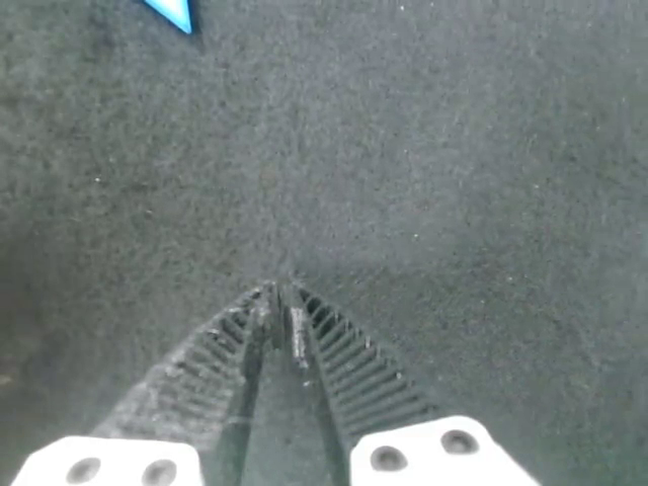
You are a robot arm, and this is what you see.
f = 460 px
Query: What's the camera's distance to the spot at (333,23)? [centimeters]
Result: 14 centimeters.
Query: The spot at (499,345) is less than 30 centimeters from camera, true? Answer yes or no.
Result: Yes.
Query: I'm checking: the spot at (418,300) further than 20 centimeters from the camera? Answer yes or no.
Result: No.
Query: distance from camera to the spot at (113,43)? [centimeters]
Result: 13 centimeters.
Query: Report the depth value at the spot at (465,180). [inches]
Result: 6 inches.
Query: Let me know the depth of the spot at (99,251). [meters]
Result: 0.13 meters.
